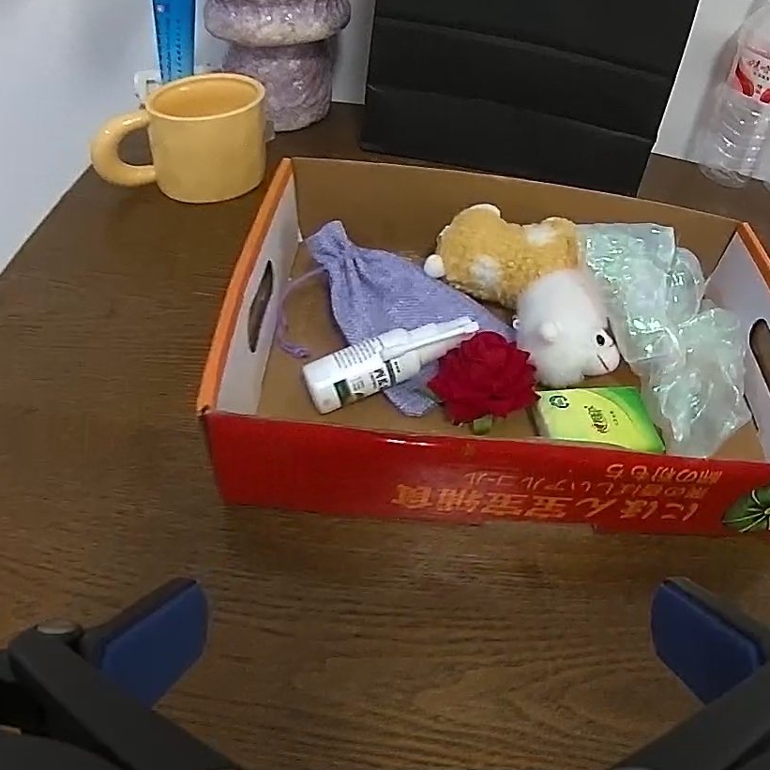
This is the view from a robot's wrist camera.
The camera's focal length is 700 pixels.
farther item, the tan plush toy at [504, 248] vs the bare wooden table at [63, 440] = tan plush toy
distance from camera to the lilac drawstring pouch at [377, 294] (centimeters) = 43.1
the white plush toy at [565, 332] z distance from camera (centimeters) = 39.7
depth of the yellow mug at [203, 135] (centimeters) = 47.4
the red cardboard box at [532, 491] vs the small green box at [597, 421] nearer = red cardboard box
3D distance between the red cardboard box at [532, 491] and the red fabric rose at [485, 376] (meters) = 0.082
